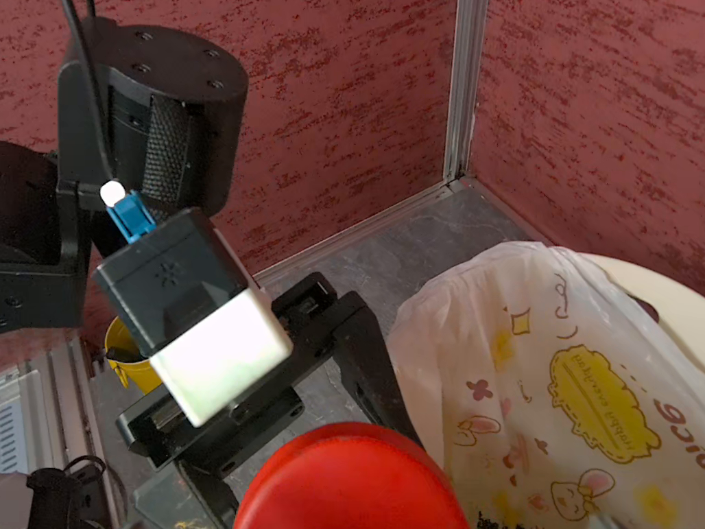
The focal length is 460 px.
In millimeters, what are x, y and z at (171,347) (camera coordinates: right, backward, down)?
(-44, -113, 19)

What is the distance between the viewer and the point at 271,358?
11.7 cm

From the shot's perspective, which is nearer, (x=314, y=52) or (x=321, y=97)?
(x=314, y=52)

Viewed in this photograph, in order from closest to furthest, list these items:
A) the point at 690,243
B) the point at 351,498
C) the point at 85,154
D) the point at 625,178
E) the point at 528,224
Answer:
the point at 351,498 → the point at 85,154 → the point at 690,243 → the point at 625,178 → the point at 528,224

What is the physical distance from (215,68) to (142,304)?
0.402ft

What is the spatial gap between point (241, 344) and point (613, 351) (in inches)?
12.66

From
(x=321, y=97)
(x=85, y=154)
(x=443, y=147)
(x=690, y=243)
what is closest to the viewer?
(x=85, y=154)

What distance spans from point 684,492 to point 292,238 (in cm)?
64.2

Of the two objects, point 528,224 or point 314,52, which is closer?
point 314,52

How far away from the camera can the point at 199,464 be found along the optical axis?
198 mm

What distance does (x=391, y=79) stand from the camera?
747 mm

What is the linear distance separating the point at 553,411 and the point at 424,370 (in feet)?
0.51

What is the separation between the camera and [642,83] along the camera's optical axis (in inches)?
21.45

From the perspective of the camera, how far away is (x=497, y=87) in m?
0.77

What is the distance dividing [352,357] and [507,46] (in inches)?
26.48

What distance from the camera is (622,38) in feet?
1.80

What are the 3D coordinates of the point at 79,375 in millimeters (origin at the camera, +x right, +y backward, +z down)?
(-401, -681, 154)

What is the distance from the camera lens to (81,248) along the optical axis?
0.687 ft

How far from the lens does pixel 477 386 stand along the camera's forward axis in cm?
36.8

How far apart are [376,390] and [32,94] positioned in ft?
1.73

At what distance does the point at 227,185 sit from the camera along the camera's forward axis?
0.718 feet

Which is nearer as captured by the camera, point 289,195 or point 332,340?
point 332,340

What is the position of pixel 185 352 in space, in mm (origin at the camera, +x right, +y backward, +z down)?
(-41, -113, 20)
